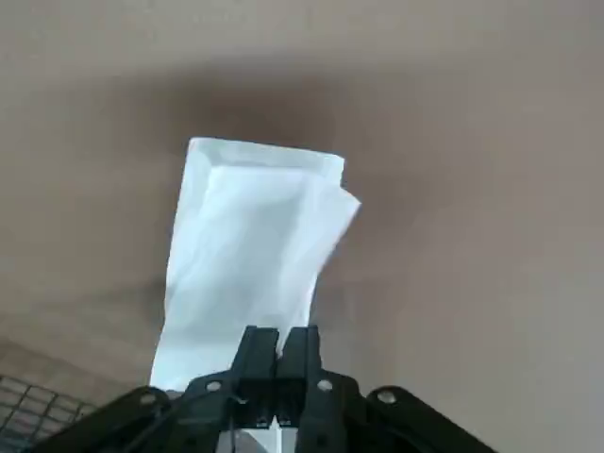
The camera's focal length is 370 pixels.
From the viewpoint of this photo, the spot at (144, 433) is 8.5cm away.
From the viewpoint of this photo, the spot at (296, 27) is 13.4cm away.
From the viewpoint of this photo, the spot at (568, 178) is 17.3cm away.
From the viewpoint of this photo, the spot at (509, 313) is 21.1cm away.
From the viewpoint of this photo, the spot at (568, 66) is 14.9cm away.
